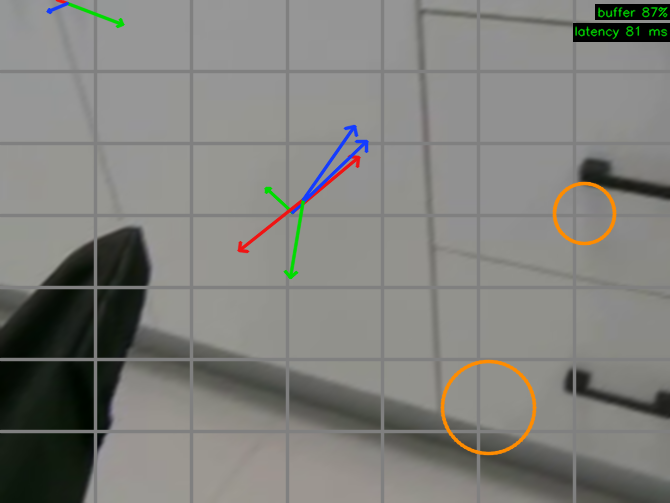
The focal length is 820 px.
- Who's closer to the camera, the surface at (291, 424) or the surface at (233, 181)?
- The surface at (233, 181)
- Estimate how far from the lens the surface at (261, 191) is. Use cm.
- 83.5 centimeters
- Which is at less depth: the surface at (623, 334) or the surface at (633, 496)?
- The surface at (623, 334)
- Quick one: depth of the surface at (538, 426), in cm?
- 80.4 centimeters
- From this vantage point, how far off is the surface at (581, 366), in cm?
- 74.1 centimeters
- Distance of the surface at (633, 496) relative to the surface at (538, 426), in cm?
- 15.1 centimeters
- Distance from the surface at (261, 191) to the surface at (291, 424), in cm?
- 31.9 centimeters
